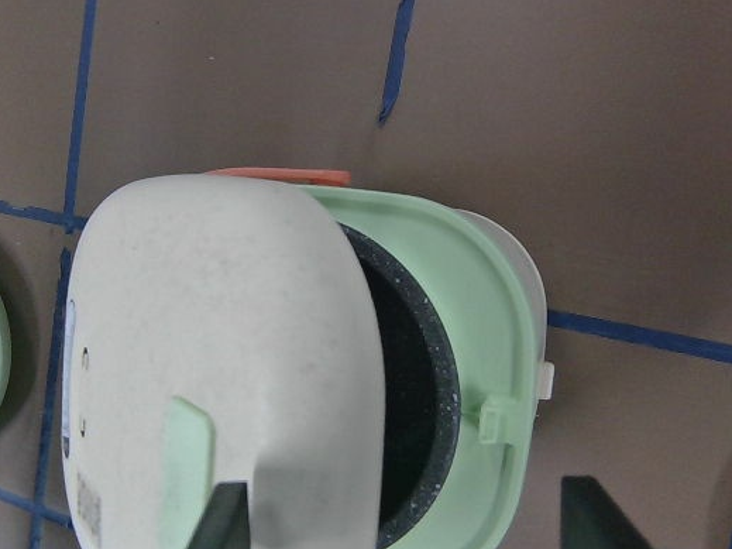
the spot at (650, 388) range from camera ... 372 millimetres
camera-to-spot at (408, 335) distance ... 232 millimetres
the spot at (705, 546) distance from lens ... 369 millimetres
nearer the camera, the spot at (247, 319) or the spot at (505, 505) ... the spot at (247, 319)
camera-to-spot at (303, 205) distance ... 197 millimetres
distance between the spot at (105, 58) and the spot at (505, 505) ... 420 millimetres
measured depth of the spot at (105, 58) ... 478 millimetres
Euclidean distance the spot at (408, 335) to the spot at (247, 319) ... 71 millimetres
